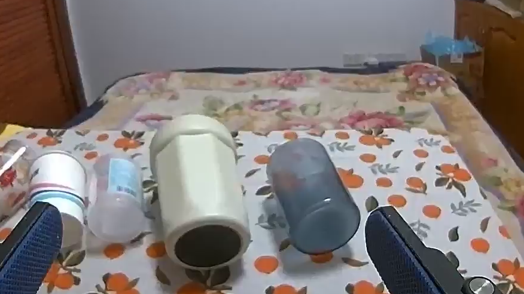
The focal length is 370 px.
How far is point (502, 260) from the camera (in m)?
0.230
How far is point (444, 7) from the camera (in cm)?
196.2
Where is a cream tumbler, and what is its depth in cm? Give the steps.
Position in the image: (192, 153)
Edges: (158, 198), (241, 184)
Apparent size = √((241 − 158)² + (198 − 184)²) = 84 px
True size ≈ 7.0 cm
Distance = focal length × true size ÷ apparent size = 370 × 7.0 ÷ 84 = 30.8 cm
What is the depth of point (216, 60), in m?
2.338
